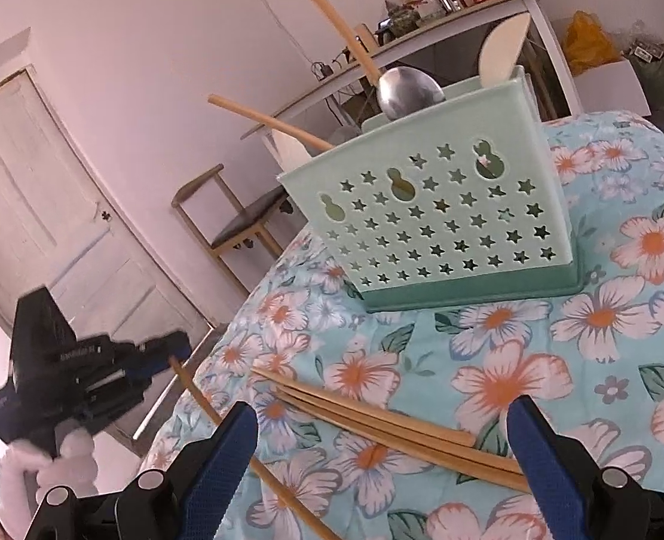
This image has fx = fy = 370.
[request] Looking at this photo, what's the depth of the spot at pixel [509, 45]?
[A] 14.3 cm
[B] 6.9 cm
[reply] [A] 14.3 cm
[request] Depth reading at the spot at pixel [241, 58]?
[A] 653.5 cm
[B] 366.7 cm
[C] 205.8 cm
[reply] [C] 205.8 cm
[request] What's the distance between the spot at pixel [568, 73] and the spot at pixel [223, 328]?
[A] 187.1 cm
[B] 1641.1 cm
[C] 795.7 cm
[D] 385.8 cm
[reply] [A] 187.1 cm
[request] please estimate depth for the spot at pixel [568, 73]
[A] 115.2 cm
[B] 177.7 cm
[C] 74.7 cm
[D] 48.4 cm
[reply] [C] 74.7 cm
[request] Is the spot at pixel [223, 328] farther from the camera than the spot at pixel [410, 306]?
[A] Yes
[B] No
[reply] [A] Yes
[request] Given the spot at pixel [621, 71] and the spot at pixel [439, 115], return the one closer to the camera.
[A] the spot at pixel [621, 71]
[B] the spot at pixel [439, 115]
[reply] [B] the spot at pixel [439, 115]
